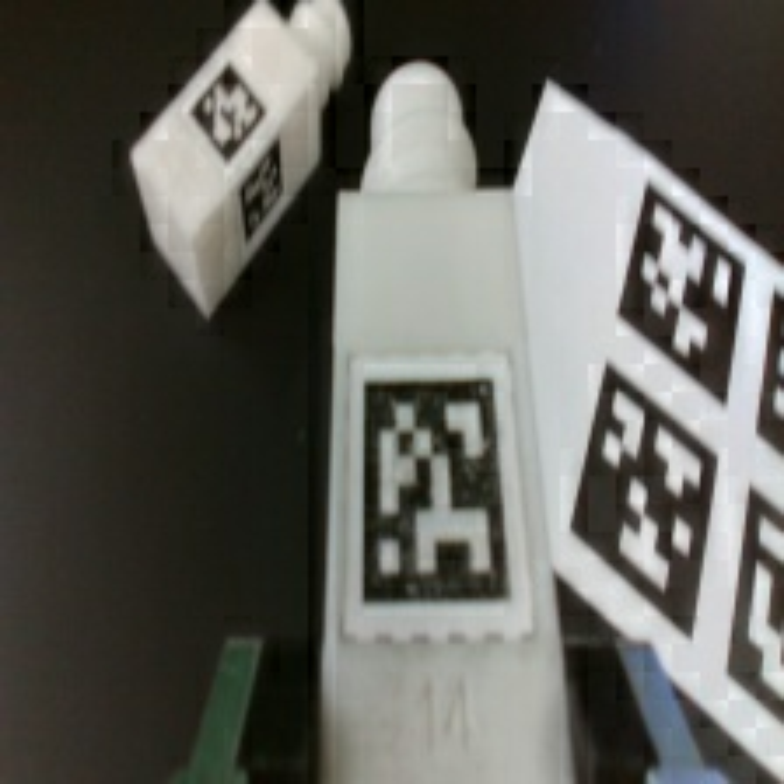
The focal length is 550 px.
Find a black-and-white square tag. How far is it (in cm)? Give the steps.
Location: (645, 484)
Opposite edges: (580, 490), (708, 509)
Size in the image = sqrt((708 - 580)**2 + (509 - 490)**2) = 129 px
Actual size ~ 5.0 cm
Depth = focal length * actual size / size in the image = 550 * 5.0 / 129 = 21.3 cm
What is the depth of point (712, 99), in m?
0.276
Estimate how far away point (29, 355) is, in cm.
19.8
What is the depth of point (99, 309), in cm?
20.6
